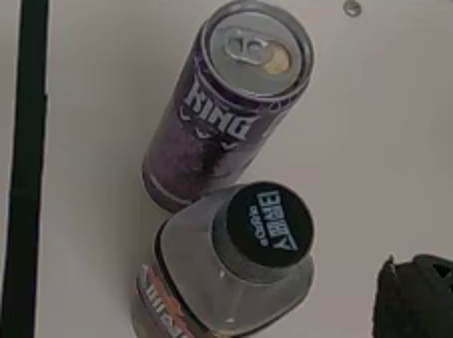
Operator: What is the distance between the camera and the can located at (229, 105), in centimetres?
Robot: 36.6 centimetres
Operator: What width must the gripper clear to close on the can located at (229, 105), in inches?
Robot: 2.1 inches
